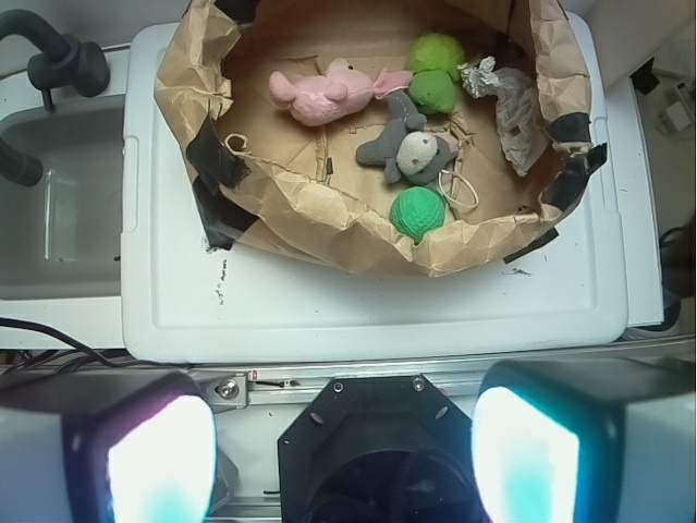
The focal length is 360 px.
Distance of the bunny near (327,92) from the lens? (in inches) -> The camera is 10.4 in from the bunny near (327,92).
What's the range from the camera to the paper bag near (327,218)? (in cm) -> Depth: 18.8 cm.
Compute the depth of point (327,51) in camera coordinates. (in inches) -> I'd say 11.9 in.
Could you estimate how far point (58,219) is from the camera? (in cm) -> About 31.1 cm from the camera.
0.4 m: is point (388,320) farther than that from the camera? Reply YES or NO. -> NO
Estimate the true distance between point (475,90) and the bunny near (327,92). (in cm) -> Around 11.4 cm, point to point.
